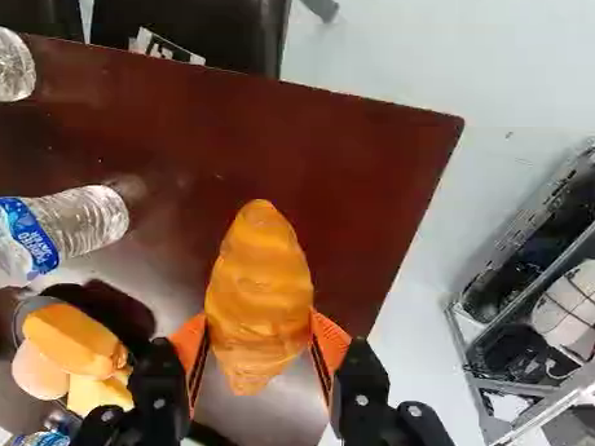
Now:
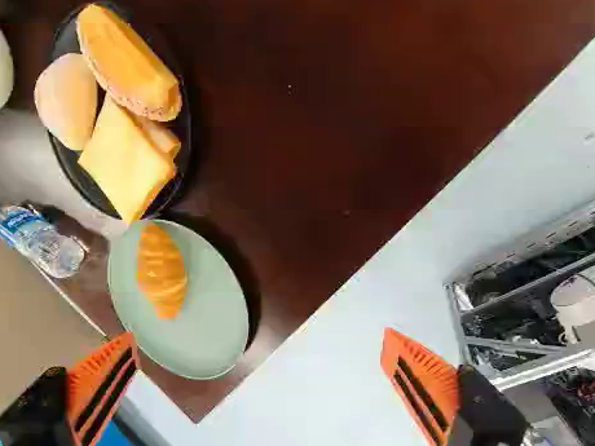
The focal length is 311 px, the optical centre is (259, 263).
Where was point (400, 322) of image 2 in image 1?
[420, 351]
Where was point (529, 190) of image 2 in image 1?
[478, 200]
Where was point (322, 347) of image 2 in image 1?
hidden
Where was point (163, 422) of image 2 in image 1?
out of view
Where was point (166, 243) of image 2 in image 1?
hidden
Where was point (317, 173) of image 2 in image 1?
hidden
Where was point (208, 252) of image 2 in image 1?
[198, 445]
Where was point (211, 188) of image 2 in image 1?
hidden
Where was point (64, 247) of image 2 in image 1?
out of view
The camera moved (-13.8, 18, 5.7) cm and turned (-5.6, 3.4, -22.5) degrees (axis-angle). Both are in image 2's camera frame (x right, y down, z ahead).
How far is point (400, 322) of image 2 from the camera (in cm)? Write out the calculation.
Match in image 1: (420, 351)
Lens distortion: small
Without the rotation = (420, 351) rotated by (5.6, -3.4, 22.5) degrees = (356, 366)
Parallax in x = 356 - 400 = -44 px
Pixels from centre = 356 - 259 = 97 px
Depth = (focal length * move right - pixels from centre * move ahead) / parallax = (311 * (-13.8) - 97 * 5.7) / (-44) = (-4291.8 - 552.9) / (-44) = -4844.7 / (-44) = 110.1 cm
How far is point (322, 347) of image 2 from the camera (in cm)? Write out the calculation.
Match in image 1: hidden, so can't triangulate
Depth: about 129.0 cm
